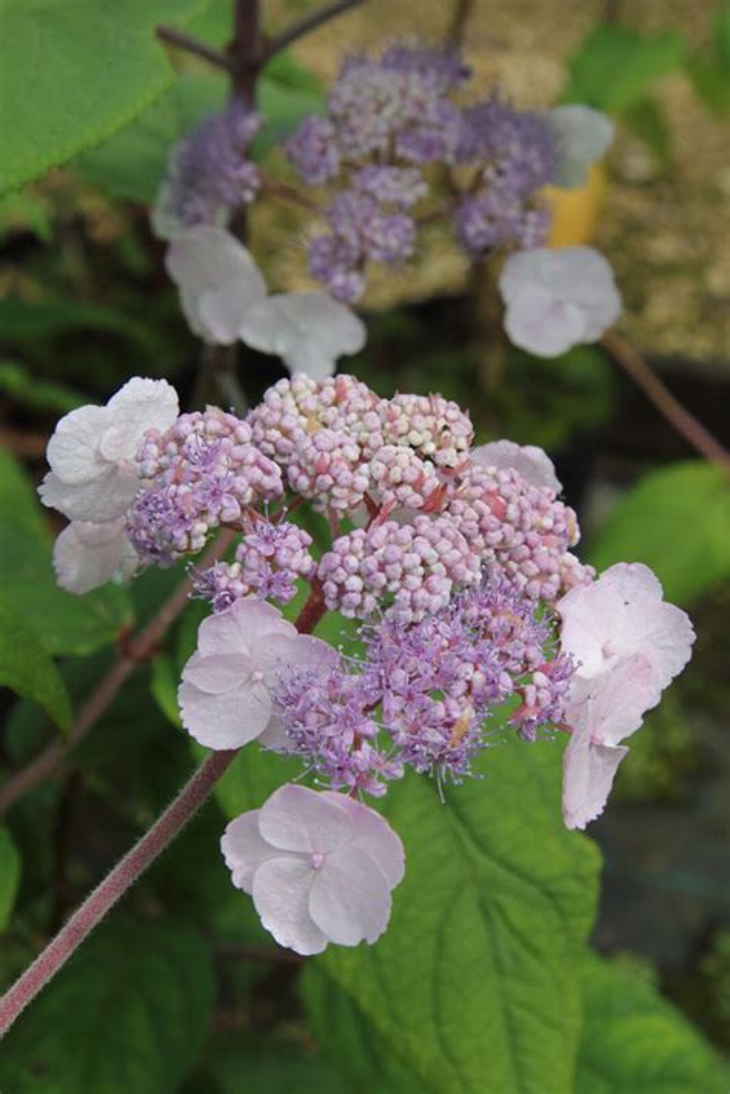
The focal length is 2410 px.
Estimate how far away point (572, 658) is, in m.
0.406
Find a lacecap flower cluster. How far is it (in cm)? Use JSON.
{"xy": [405, 592], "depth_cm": 39.5}
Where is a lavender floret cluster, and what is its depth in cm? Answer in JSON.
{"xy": [428, 691], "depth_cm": 39.5}
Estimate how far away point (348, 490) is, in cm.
41.0
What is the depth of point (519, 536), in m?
0.412
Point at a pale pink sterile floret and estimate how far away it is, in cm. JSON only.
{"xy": [316, 868], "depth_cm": 39.3}
